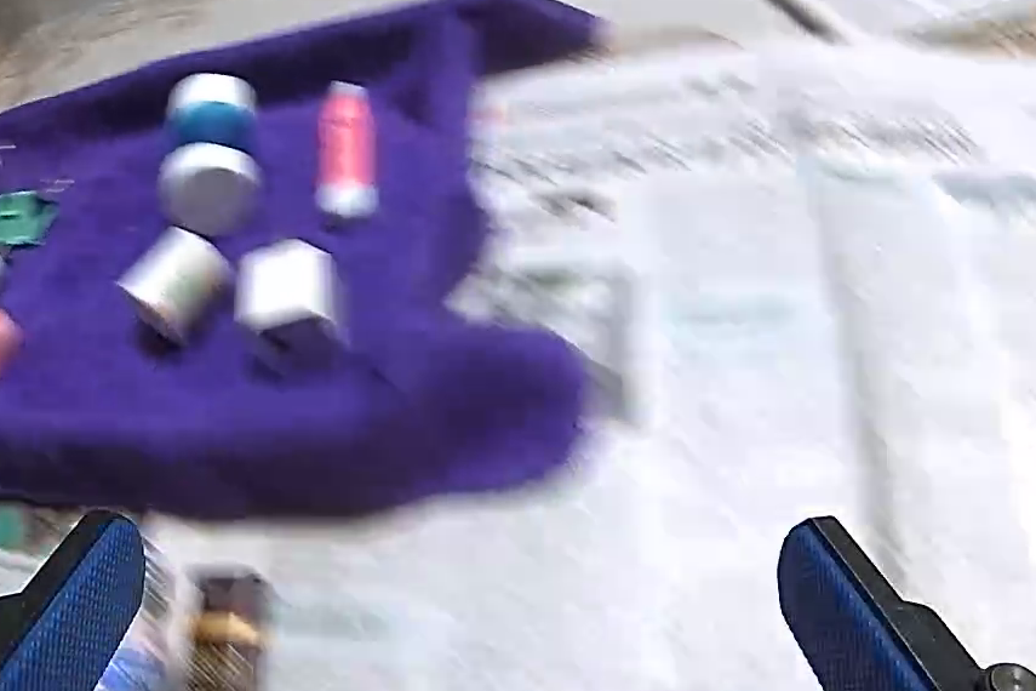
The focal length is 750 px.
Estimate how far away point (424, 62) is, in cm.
30.7
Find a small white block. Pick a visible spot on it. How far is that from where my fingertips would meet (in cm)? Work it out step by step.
Where the fingertips would meet: at (468, 511), depth ≈ 12.9 cm
Small white block: at (288, 284), depth ≈ 22.8 cm
Forward = object depth - fingertip depth = 22.8 - 12.9 = 9.9 cm
Right of the fingertips ≈ -5.5 cm
Down from the fingertips ≈ -4.3 cm
Distance = sqrt(forward^2 + right^2 + down^2) = sqrt(9.9^2 + (-5.5)^2 + (-4.3)^2) = 12.1 cm
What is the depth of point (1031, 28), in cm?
27.1
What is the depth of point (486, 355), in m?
0.195
